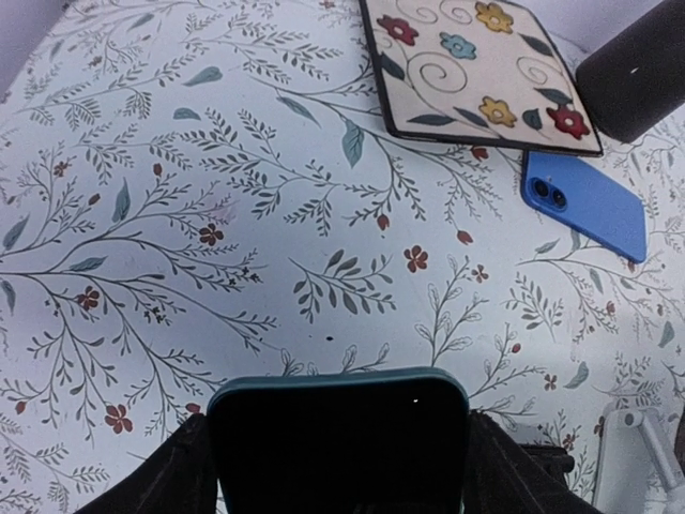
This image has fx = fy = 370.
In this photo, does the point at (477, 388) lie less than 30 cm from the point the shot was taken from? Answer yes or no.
yes
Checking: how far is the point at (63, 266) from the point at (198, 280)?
about 9.9 cm
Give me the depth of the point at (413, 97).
about 25.3 cm
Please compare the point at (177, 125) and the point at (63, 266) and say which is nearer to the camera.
the point at (63, 266)
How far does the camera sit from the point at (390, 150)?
about 24.9 cm
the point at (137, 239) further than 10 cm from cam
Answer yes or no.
yes
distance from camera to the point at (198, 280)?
about 20.5 cm
